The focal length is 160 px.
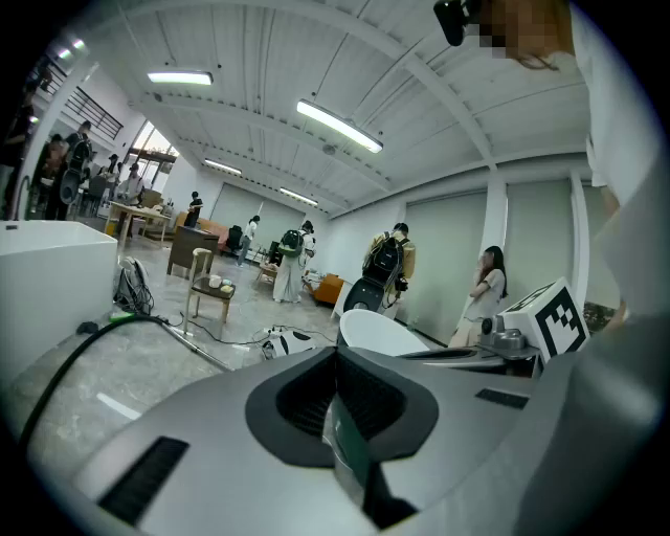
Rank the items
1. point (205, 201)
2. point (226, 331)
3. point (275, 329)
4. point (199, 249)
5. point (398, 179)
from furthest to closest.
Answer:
point (205, 201), point (398, 179), point (275, 329), point (226, 331), point (199, 249)

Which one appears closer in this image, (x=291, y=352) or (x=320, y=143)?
(x=291, y=352)

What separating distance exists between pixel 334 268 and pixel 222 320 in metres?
3.747

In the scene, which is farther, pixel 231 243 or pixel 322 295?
pixel 231 243

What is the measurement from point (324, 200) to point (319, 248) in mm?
1654

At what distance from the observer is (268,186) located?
15.211 feet

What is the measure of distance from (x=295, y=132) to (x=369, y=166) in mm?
1448

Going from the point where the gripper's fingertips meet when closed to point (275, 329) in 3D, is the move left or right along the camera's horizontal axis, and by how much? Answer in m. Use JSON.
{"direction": "left", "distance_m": 0.700}

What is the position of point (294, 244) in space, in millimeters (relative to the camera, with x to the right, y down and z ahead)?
(-644, -396, 2453)

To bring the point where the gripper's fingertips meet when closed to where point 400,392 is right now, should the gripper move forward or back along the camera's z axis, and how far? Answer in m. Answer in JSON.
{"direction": "back", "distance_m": 0.054}

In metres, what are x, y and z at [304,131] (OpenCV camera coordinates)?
(-0.524, -2.331, 2.148)

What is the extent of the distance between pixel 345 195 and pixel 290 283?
2994mm

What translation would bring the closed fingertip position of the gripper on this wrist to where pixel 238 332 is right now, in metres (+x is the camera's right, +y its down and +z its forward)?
(-0.969, 0.572, 1.258)

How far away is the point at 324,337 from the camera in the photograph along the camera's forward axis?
1.985m

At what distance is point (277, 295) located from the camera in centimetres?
271.3

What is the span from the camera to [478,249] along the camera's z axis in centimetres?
153.5

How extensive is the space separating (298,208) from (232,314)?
169.72 inches

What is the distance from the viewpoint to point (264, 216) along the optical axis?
4.917 metres

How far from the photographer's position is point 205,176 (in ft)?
12.824

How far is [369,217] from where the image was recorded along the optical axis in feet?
12.332

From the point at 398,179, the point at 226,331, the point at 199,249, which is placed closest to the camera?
the point at 199,249

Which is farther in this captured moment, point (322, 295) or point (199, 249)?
point (322, 295)

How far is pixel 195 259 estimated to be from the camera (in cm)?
95.1

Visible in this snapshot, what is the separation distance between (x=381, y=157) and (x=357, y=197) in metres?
1.828

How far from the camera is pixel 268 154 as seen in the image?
3136 mm

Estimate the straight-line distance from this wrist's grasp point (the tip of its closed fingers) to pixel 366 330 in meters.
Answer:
1.085

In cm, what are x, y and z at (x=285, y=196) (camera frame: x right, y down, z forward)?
(-166.2, -243.8, 487.2)
